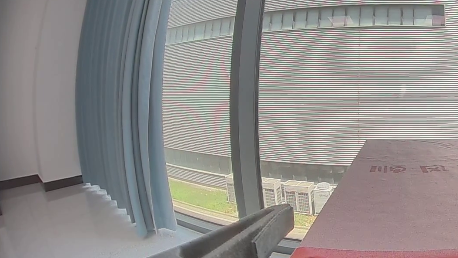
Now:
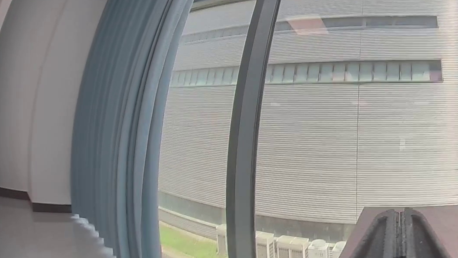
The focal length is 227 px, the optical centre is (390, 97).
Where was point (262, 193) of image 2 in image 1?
[266, 140]
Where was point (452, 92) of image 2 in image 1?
[455, 39]
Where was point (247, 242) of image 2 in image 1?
[254, 188]
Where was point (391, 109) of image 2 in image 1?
[392, 53]
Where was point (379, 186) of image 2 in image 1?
[380, 129]
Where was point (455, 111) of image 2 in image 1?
out of view
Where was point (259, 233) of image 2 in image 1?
[266, 179]
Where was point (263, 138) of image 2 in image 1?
[264, 86]
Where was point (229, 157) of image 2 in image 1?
[232, 106]
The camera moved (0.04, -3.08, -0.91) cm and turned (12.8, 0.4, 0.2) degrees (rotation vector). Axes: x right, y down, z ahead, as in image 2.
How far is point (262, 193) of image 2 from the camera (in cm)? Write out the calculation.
Same point in image 1: (266, 140)
Lens distortion: too large to triangulate
Estimated depth ≈ 113.0 cm
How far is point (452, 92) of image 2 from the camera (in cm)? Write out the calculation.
Same point in image 1: (455, 39)
Lens distortion: small
Corrected for the turn = (455, 39) rotated by (-12.8, -0.4, -0.2) degrees = (451, 91)
Parallax in x = 451 − 452 = -1 px, too small to triangulate
Estimated depth ≈ 125.5 cm
